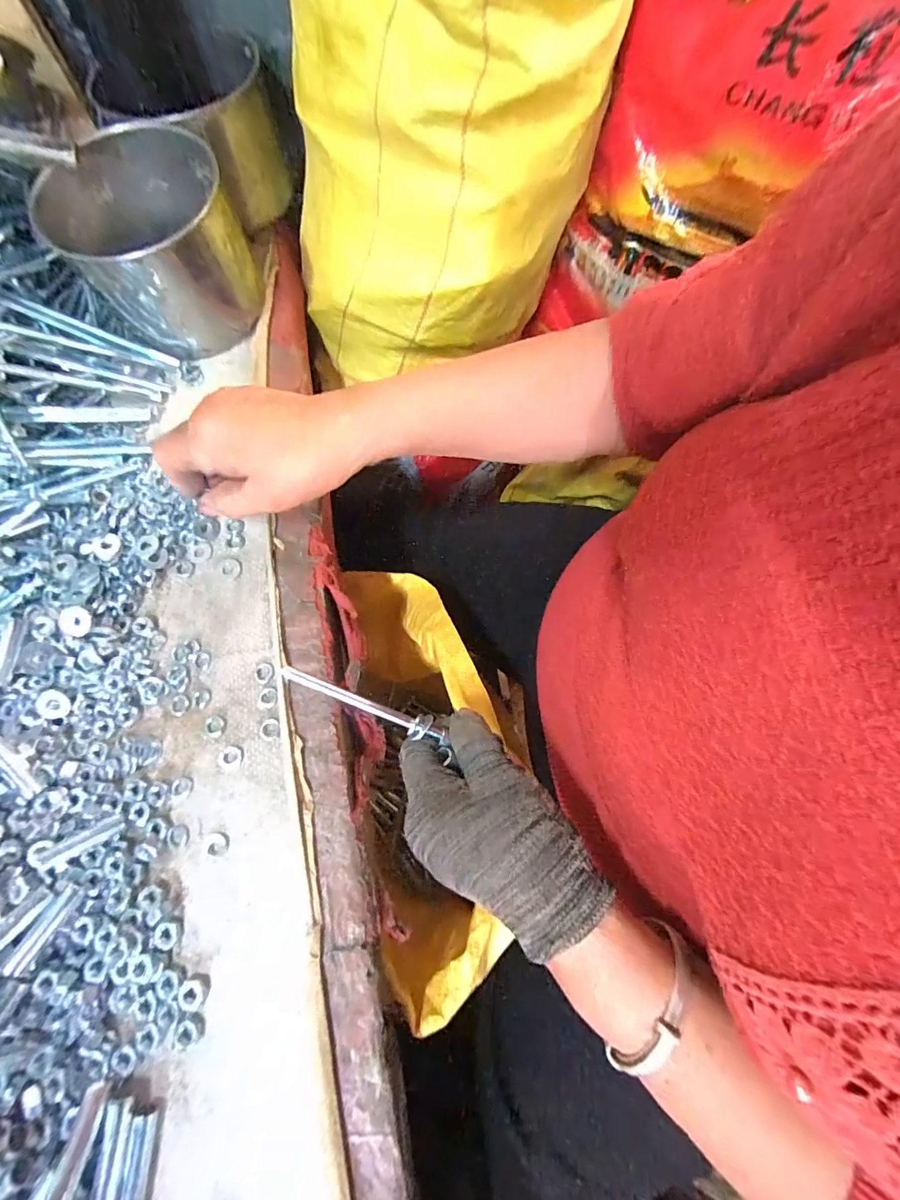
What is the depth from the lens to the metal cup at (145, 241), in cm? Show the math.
Edges: (46, 167), (238, 345)
Actual size parallel to the image plane ≈ 21.3 cm
Apparent size = √((238 - 46)² + (345 - 167)²) = 262 px
Focal length ≈ 450 px
Depth = focal length · actual size / apparent size = 450 · 21.3 / 262 = 36.6 cm
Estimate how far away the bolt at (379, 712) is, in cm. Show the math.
Edges: (282, 668), (456, 760)
Actual size parallel to the image plane ≈ 11.1 cm
Apparent size = √((456 - 282)² + (760 - 668)²) = 197 px
Depth = focal length · actual size / apparent size = 450 · 11.1 / 197 = 25.4 cm
